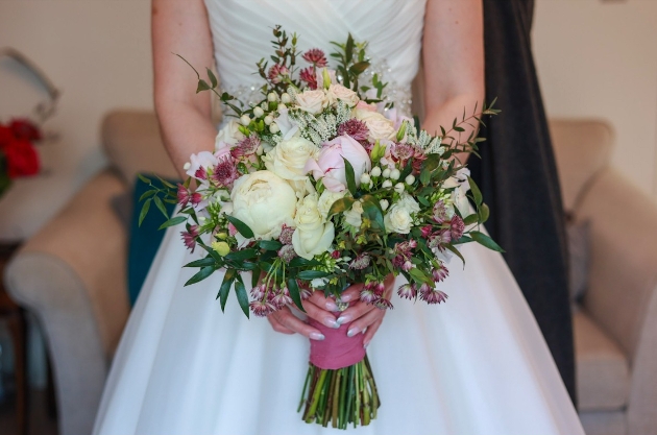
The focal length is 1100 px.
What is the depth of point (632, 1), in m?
2.568
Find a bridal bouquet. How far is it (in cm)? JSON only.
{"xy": [325, 206], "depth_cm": 110.5}
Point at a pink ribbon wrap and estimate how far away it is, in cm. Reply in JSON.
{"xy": [336, 347], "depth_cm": 125.4}
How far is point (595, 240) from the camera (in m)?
2.262
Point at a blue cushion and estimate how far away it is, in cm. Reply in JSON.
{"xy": [144, 238], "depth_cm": 219.9}
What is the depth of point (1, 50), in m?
2.515
